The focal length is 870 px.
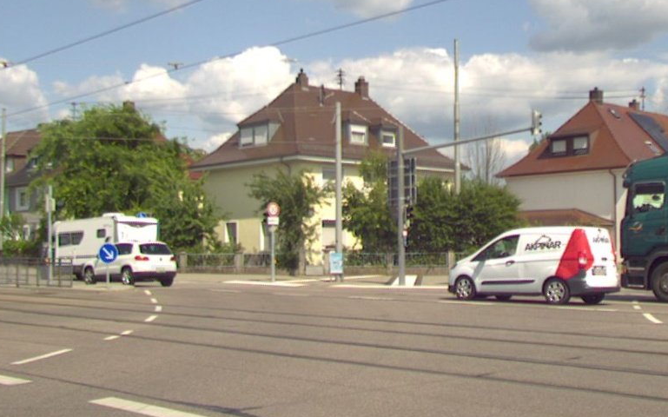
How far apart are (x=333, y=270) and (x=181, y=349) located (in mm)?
26182

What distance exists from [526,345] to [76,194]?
42.2 meters

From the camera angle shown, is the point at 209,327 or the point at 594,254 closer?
the point at 209,327

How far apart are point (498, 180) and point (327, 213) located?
995cm

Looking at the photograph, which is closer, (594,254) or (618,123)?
(594,254)

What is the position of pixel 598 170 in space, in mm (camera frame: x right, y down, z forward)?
(16408, -2258, 52971)

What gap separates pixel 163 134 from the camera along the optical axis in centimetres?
5573

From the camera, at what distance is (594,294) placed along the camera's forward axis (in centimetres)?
1780

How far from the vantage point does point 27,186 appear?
214 ft

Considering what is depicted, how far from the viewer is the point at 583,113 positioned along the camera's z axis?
58126mm

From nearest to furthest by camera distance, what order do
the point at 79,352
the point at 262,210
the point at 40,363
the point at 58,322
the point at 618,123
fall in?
the point at 40,363, the point at 79,352, the point at 58,322, the point at 262,210, the point at 618,123

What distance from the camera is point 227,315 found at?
18477 mm

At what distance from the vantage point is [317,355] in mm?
11520

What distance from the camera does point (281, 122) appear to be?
50.5m

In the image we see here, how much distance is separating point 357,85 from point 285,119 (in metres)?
7.91

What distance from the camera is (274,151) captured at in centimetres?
4849

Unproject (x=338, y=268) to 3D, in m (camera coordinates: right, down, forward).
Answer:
(0.22, 2.56, 38.46)

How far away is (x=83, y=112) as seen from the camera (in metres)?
51.8

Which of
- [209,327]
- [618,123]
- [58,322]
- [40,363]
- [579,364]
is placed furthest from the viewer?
[618,123]

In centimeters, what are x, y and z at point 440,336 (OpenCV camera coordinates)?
(172, 199, 1373)

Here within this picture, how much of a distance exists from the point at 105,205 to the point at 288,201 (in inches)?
528

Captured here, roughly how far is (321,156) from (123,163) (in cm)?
1279

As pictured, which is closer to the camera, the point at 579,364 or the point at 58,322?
the point at 579,364
